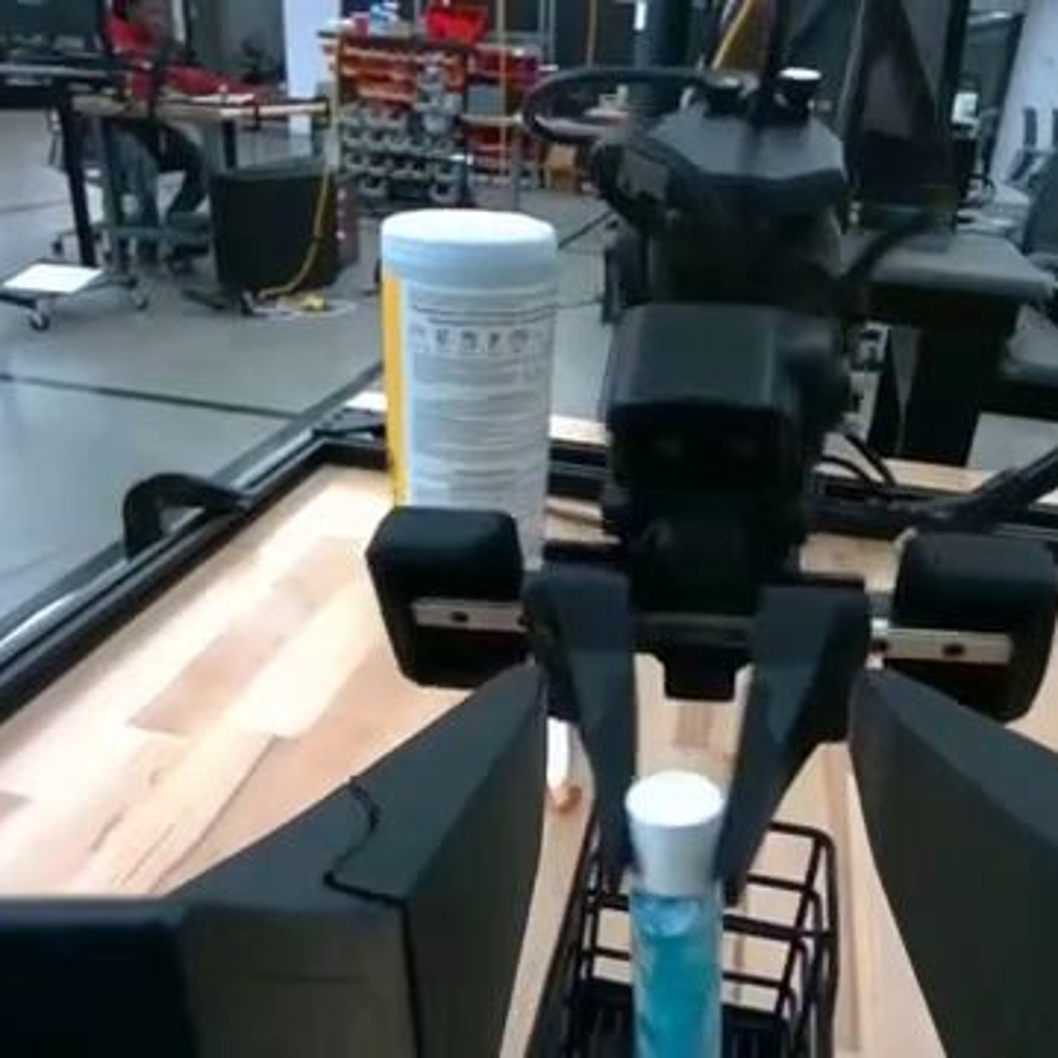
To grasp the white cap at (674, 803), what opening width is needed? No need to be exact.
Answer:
2cm.
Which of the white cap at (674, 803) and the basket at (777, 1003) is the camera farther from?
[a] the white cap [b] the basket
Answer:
[b]
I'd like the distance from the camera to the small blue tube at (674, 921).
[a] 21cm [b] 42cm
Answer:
[a]
